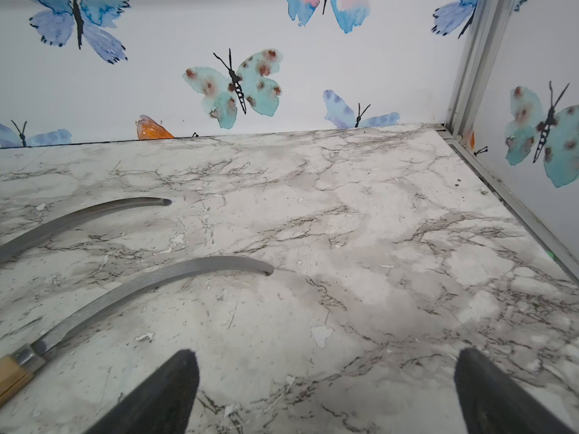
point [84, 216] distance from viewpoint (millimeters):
301
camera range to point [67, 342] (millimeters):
211
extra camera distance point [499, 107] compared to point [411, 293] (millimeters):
153
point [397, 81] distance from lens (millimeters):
419
